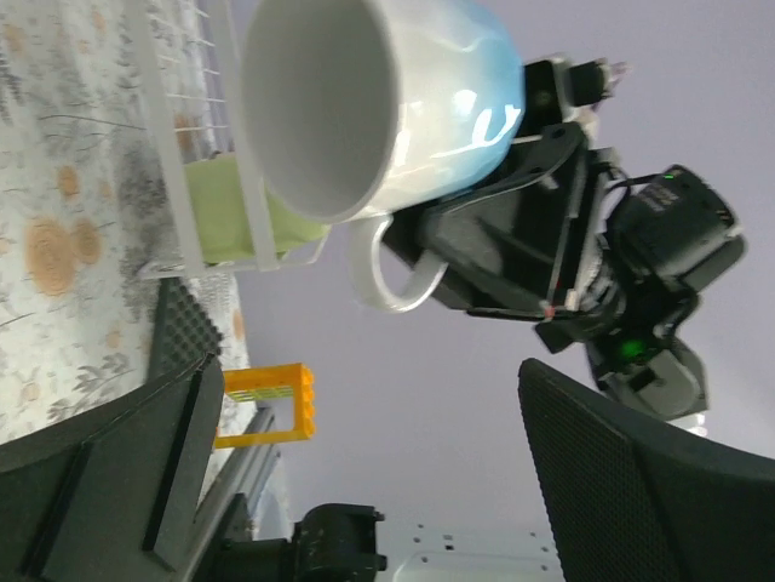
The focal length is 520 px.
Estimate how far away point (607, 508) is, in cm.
9.0
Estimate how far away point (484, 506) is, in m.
0.808
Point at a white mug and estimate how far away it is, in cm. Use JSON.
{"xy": [414, 103], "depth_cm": 16.4}
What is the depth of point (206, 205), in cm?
38.5
